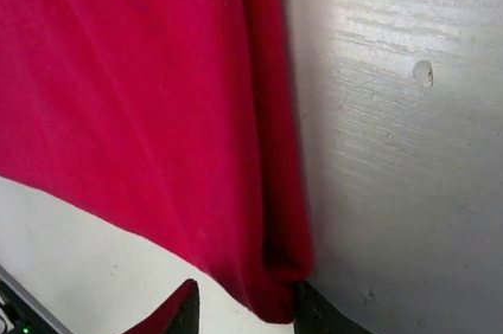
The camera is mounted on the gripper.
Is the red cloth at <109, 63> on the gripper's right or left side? Going by the photo, left.
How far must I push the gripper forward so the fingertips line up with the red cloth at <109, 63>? About 3.9 cm.
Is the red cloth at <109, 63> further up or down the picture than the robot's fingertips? The red cloth at <109, 63> is further up in the picture.
